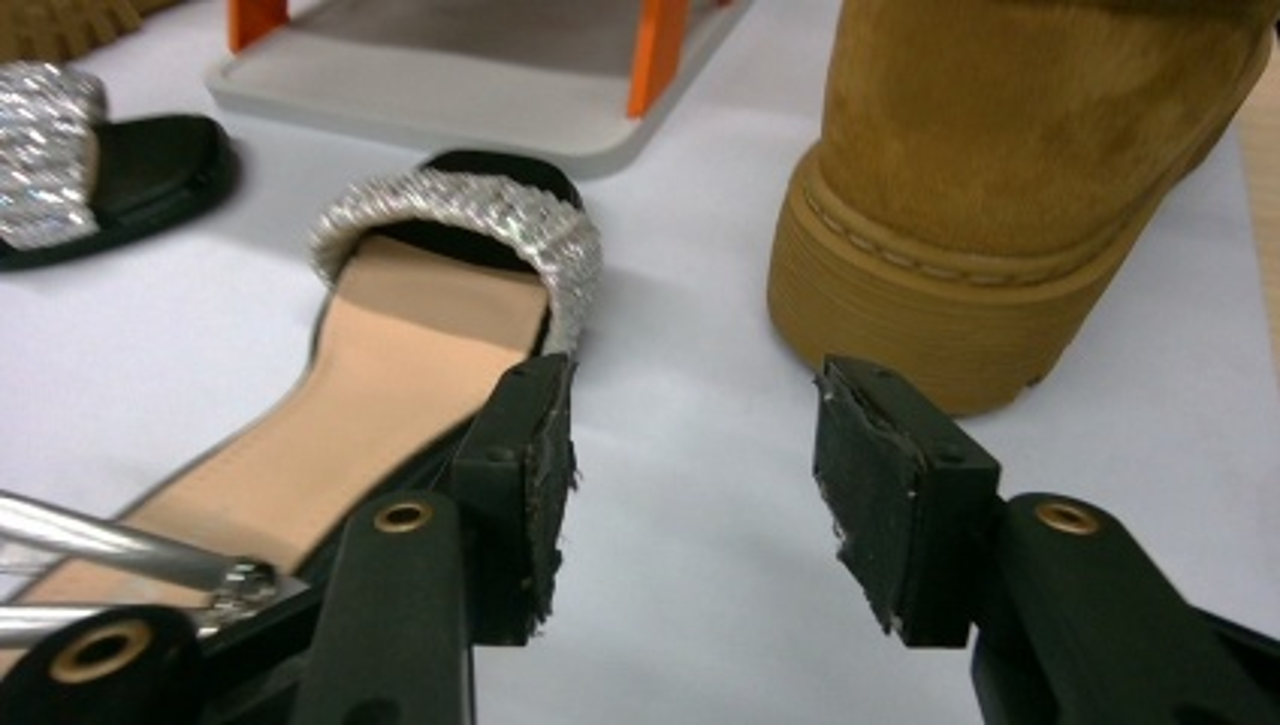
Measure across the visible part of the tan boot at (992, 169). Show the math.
Real span ≈ 8.5 cm
Edge pixels: (825, 119), (1149, 217)
Span in the image = √((1149 − 825)² + (217 − 119)²) = 338 px
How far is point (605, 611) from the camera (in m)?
0.155
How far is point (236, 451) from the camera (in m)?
0.150
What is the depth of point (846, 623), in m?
0.148
